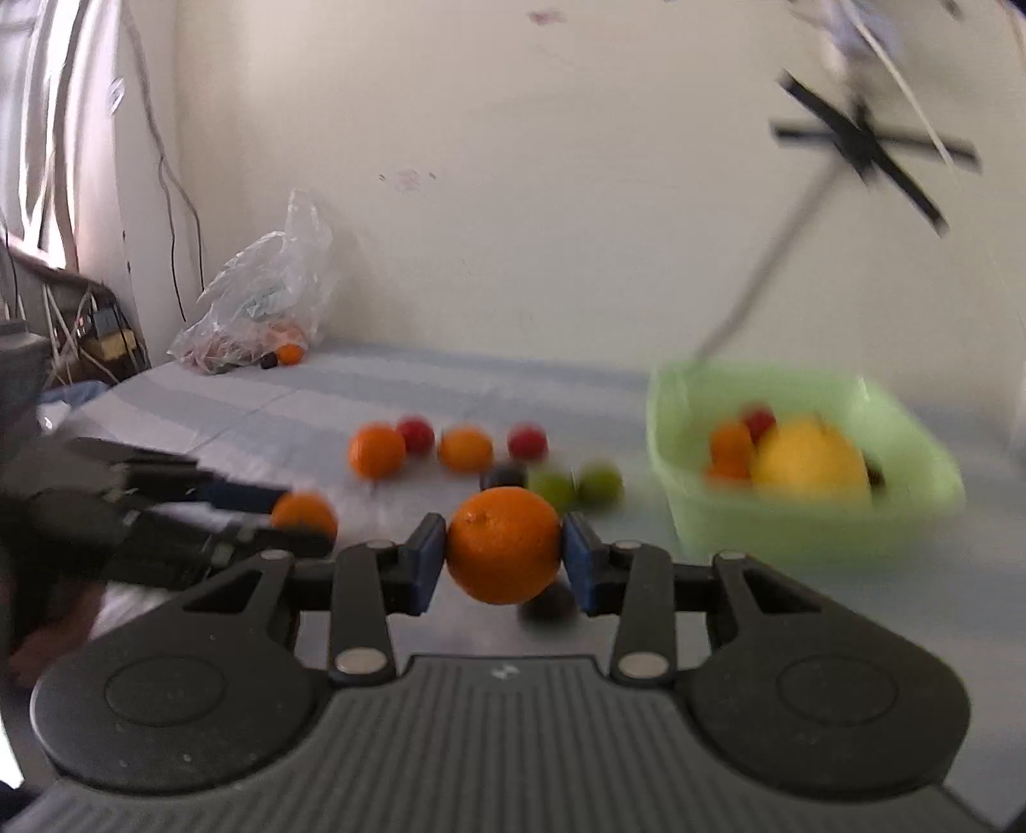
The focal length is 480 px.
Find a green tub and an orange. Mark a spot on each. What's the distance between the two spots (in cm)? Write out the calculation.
Green tub: at (801, 525), depth ≈ 16.8 cm
Orange: at (504, 545), depth ≈ 12.2 cm
Gap across the image ≈ 12.4 cm
Depth gap = 16.8 - 12.2 = 4.6 cm
Total distance = √(gap across the image² + depth gap²) = √(12.4² + 4.6²) = 13.2 cm
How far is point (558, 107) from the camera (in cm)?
40.8
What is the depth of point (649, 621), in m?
0.067
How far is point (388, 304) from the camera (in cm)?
60.6
